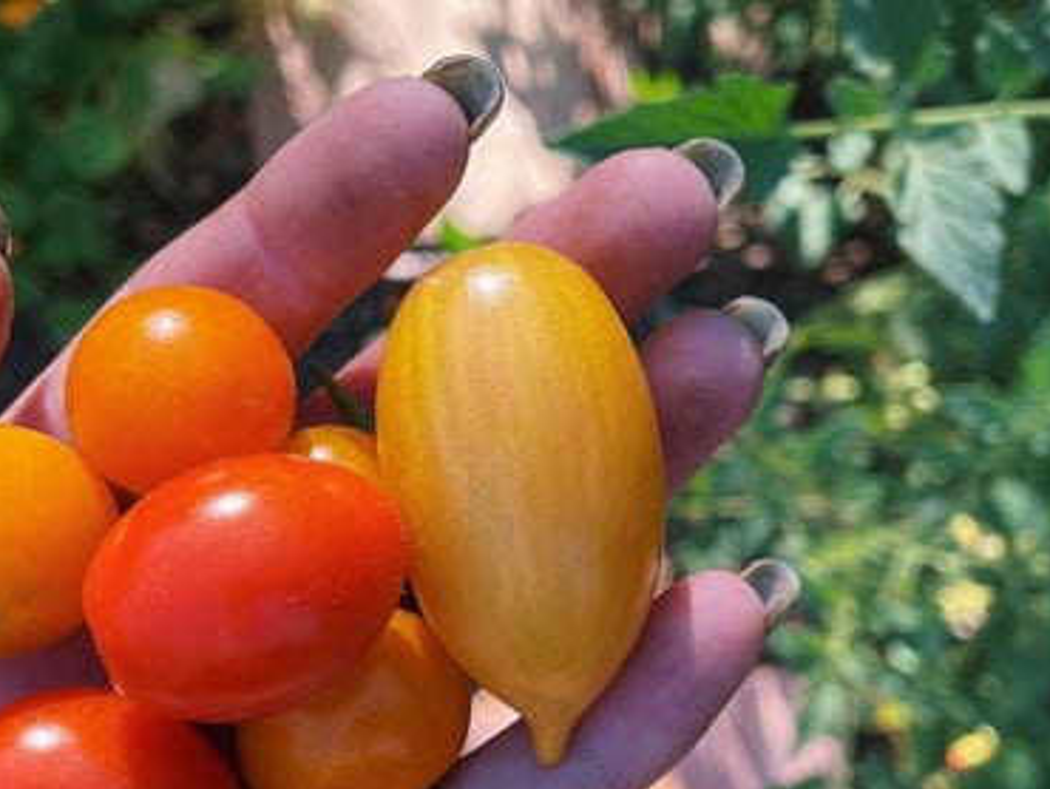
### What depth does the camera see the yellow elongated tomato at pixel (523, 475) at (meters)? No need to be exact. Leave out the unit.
0.25

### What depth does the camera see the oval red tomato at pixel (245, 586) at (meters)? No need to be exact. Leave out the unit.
0.24

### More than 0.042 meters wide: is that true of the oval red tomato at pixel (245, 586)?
no

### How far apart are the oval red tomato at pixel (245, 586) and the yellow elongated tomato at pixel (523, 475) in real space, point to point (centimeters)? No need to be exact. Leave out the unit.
3

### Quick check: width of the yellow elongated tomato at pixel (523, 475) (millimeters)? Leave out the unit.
28

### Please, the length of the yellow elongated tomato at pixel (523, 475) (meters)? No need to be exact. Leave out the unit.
0.05

